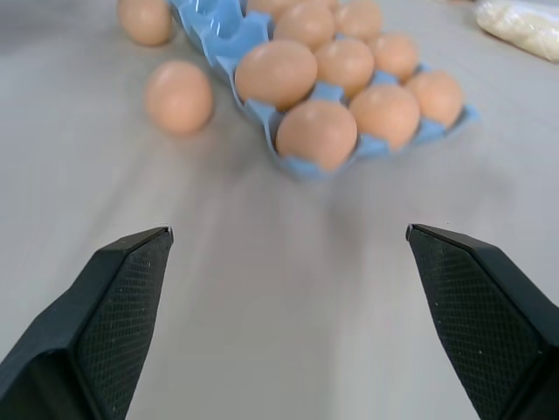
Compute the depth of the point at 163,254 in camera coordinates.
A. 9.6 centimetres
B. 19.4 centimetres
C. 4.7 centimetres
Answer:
A
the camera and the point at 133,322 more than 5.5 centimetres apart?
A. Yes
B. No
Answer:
A
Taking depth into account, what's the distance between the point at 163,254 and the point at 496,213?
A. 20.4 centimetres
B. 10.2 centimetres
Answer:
A
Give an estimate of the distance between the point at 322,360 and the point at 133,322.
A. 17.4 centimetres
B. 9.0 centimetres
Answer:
B
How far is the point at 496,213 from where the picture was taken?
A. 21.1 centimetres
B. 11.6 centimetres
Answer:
A
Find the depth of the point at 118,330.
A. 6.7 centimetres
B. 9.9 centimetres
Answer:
A
